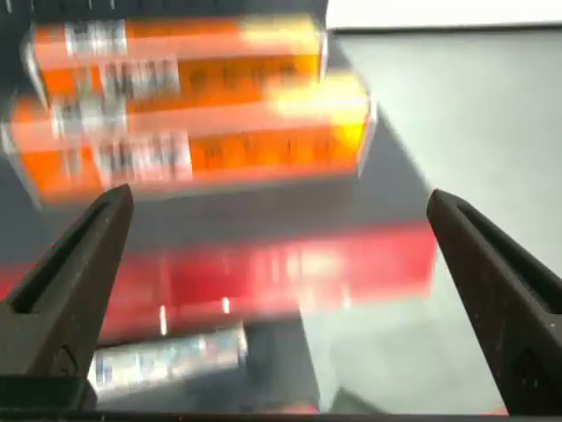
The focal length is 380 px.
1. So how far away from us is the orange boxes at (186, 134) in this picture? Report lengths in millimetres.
Around 204 mm.
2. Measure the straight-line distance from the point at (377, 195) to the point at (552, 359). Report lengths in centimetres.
Around 16.4 cm.
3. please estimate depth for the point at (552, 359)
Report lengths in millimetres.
Around 76 mm.
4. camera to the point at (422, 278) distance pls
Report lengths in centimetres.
Around 24.2 cm.
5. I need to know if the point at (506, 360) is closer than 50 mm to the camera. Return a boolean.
False
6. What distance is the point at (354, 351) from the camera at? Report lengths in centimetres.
Around 134.6 cm.
